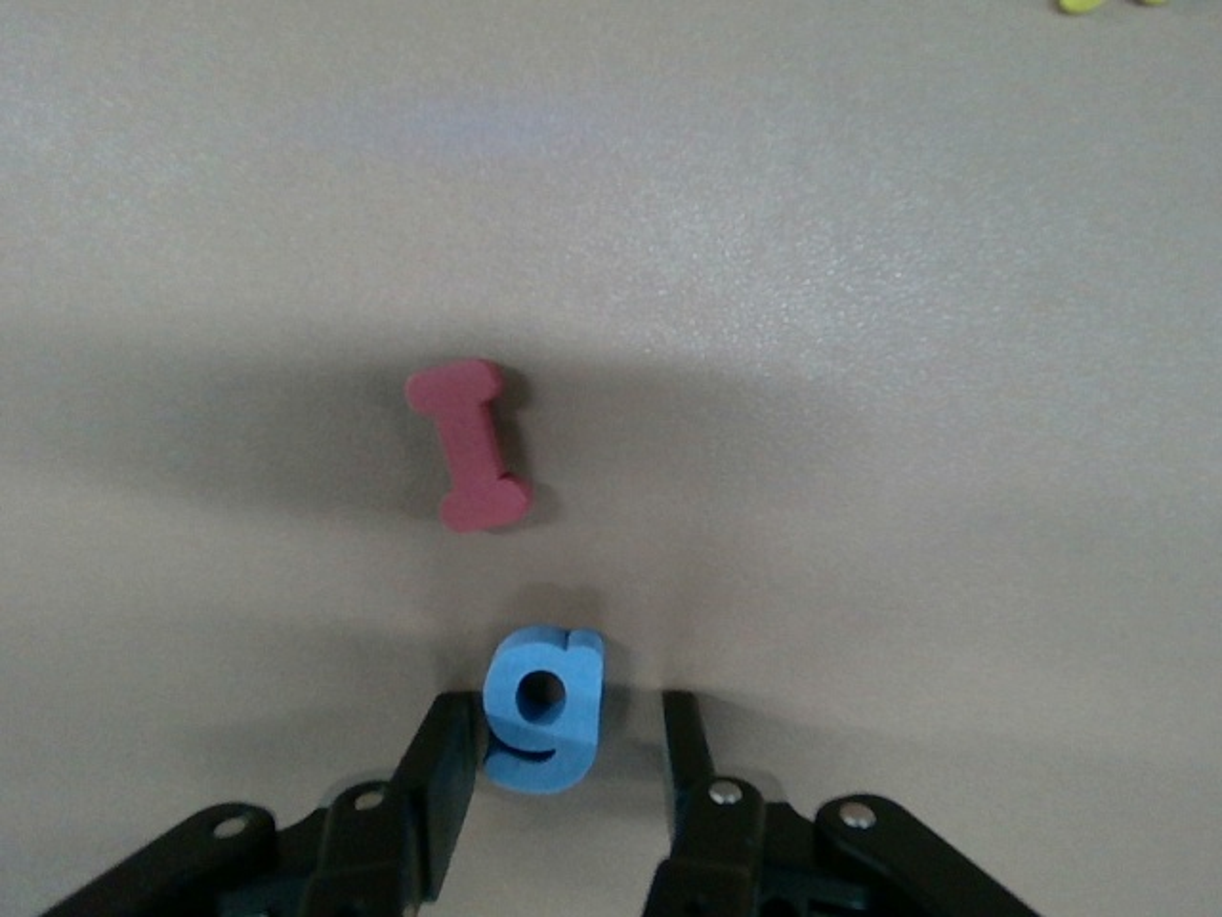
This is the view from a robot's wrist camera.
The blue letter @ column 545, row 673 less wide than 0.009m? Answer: nope
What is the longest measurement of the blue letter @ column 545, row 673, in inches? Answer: Maybe 1.3in.
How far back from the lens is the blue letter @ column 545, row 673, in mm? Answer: Depth: 154mm.
